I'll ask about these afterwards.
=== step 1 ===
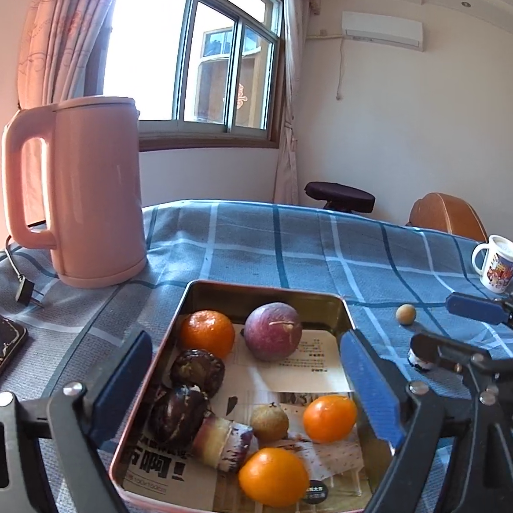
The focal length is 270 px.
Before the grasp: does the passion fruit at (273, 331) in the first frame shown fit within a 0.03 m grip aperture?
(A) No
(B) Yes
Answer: A
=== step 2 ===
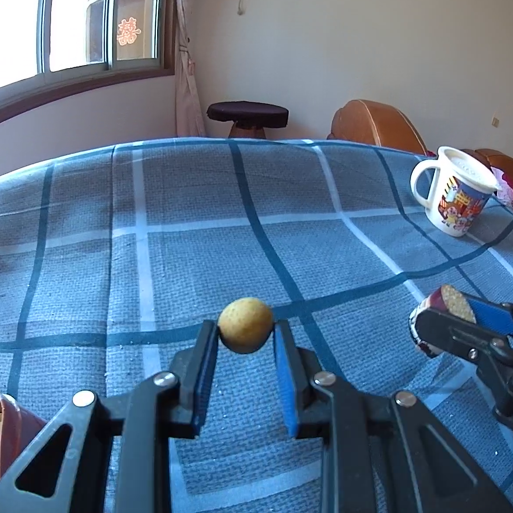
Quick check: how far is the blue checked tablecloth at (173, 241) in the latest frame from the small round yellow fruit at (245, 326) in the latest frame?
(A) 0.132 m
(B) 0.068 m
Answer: A
